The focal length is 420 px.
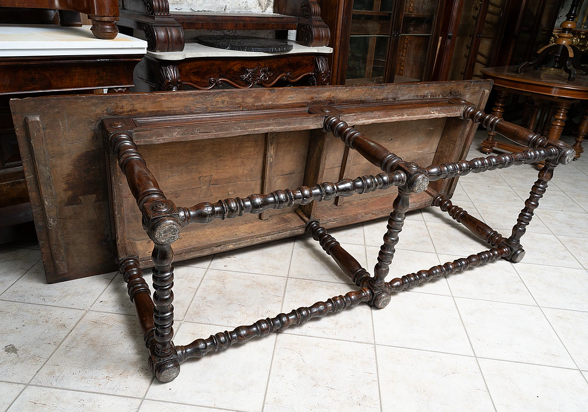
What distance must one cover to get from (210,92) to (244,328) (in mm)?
1025

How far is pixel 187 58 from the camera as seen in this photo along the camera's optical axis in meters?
2.53

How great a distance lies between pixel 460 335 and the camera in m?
1.93

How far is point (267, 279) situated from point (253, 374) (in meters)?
0.59

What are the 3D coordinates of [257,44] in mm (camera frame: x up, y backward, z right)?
(1112, -2881, -255)

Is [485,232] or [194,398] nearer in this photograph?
[194,398]

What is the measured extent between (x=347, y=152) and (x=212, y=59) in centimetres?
105

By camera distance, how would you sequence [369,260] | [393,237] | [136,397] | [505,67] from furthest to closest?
1. [505,67]
2. [369,260]
3. [393,237]
4. [136,397]

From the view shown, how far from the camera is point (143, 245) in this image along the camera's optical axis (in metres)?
2.07

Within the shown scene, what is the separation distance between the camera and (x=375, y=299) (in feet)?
6.57

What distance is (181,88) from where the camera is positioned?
8.46 ft

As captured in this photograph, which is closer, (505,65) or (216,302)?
(216,302)

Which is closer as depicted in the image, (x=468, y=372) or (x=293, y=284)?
(x=468, y=372)

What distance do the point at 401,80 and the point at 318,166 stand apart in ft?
7.77

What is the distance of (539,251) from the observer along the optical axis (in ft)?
8.86

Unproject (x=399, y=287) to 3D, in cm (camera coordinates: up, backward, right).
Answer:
(-40, -208, 52)

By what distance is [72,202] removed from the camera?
1.81 m

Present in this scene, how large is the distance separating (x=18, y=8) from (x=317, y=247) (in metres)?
1.99

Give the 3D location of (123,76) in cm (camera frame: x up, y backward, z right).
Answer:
(61, -198, -81)

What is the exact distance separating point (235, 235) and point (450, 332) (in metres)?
1.16

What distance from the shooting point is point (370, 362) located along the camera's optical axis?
1.73 m

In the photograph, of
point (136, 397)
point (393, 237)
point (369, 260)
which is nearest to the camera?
point (136, 397)

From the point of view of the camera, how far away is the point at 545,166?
7.47 feet
